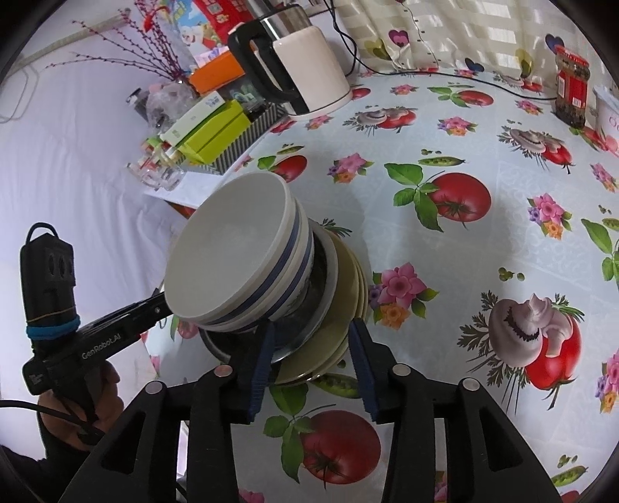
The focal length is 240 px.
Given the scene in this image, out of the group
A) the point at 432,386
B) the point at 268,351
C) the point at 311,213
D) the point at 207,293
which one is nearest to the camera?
the point at 432,386

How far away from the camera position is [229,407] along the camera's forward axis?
6.2 cm

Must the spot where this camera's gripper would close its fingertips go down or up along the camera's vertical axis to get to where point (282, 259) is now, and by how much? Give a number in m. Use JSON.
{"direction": "up", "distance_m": 0.039}

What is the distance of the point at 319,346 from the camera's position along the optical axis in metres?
0.161

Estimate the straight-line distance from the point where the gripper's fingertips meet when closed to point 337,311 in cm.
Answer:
4.4

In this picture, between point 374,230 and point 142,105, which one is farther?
point 142,105

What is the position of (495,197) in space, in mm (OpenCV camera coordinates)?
(185, -66, 175)

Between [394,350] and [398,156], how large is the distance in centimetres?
22.1

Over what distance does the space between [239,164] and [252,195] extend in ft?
1.140

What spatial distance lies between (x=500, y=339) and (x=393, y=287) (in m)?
0.101

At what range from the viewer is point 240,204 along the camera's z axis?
158 millimetres

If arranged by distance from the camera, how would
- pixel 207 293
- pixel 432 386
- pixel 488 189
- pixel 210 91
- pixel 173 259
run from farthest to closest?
pixel 210 91 > pixel 488 189 > pixel 173 259 > pixel 207 293 > pixel 432 386

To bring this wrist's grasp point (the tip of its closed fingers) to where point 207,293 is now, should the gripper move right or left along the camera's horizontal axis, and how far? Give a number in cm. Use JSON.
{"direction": "left", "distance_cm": 6.0}

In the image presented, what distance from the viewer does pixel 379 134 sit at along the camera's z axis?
0.959ft

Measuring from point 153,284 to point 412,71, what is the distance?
4.354ft

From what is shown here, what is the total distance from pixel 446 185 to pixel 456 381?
18.5 centimetres

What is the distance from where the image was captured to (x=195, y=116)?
38.8 cm

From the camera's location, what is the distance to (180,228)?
1055 mm

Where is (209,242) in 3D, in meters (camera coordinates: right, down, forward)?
(-0.071, -0.015, 0.161)

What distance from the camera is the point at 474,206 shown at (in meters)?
0.183

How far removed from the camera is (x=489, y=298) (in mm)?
145

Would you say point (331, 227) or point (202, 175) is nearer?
point (331, 227)

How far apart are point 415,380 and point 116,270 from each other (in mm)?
1238

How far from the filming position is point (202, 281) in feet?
0.465

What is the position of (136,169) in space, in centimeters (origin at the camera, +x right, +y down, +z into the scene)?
(-72.8, -39.6, 75.4)

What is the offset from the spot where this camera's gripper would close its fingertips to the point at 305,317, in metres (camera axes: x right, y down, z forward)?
(-0.003, -0.004, 0.014)

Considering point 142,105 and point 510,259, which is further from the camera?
point 142,105
